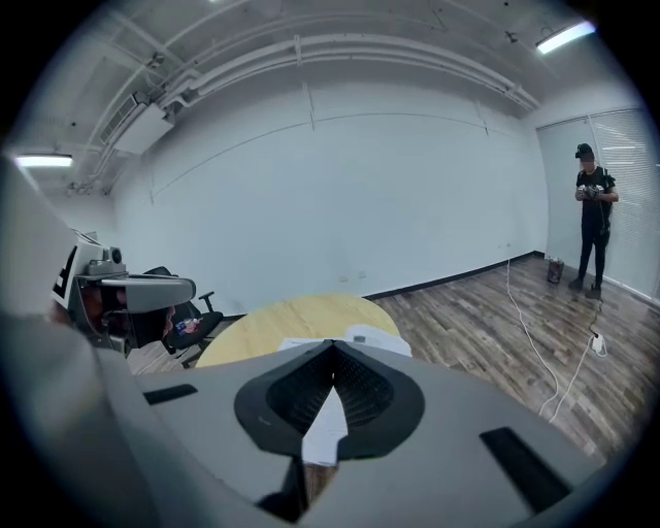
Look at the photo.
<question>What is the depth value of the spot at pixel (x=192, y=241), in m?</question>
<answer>1.60</answer>
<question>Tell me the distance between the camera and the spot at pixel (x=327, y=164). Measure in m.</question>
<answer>1.40</answer>
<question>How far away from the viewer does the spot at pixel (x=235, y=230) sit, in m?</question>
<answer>1.58</answer>
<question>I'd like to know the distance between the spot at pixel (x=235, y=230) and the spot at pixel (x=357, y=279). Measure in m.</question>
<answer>1.50</answer>
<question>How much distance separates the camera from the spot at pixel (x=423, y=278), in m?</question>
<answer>1.75</answer>
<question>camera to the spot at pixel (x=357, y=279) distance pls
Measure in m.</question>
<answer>1.75</answer>
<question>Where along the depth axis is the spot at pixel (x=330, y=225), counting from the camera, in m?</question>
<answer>1.58</answer>
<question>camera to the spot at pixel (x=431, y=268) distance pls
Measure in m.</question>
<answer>1.71</answer>
